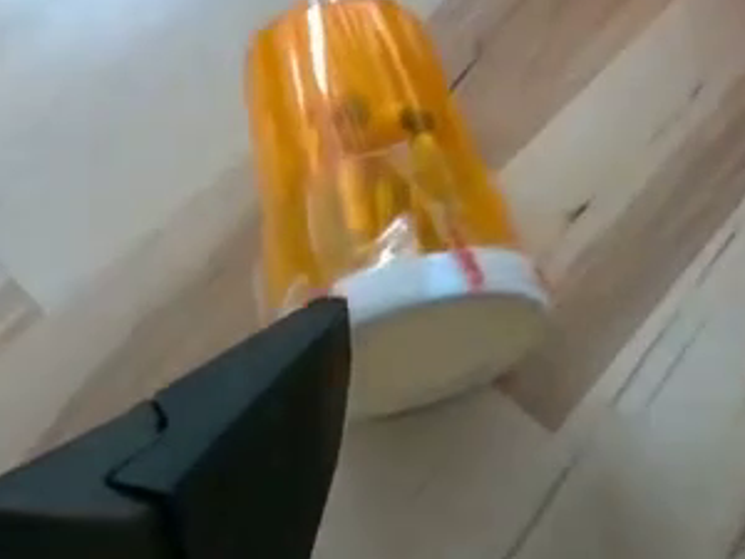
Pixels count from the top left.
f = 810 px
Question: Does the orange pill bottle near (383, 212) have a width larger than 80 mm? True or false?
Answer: False.

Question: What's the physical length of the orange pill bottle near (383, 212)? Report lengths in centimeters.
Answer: Roughly 7.6 cm.

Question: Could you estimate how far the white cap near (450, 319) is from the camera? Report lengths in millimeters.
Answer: Roughly 125 mm.

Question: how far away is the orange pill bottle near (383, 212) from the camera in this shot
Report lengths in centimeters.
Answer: Roughly 12.6 cm.

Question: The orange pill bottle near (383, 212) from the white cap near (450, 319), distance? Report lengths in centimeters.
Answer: Roughly 2.0 cm.

